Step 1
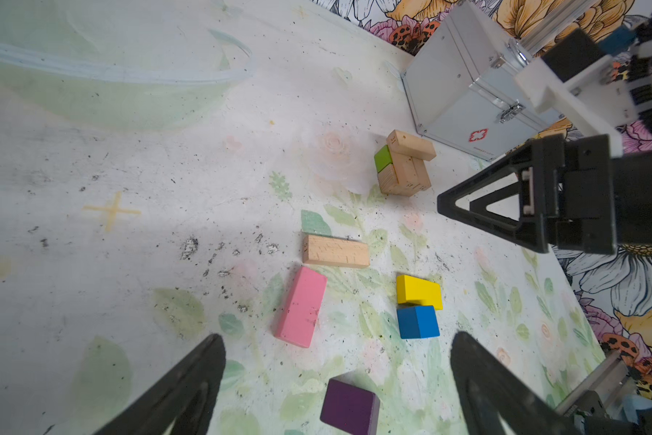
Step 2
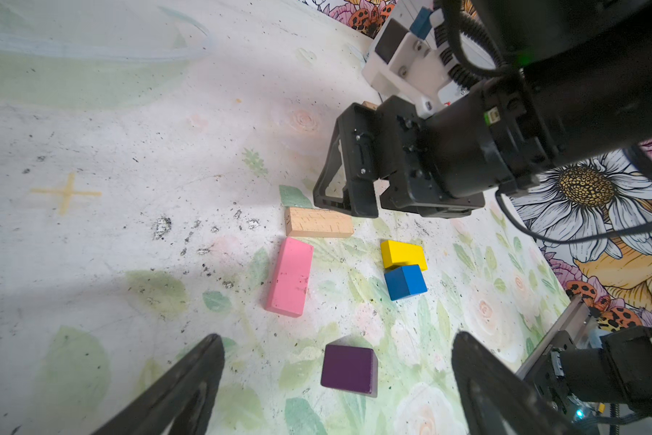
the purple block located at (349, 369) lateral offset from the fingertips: right: 0.009 m
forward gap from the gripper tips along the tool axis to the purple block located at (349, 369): 0.062 m
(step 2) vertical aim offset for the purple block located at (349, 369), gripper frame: down: 0.112 m
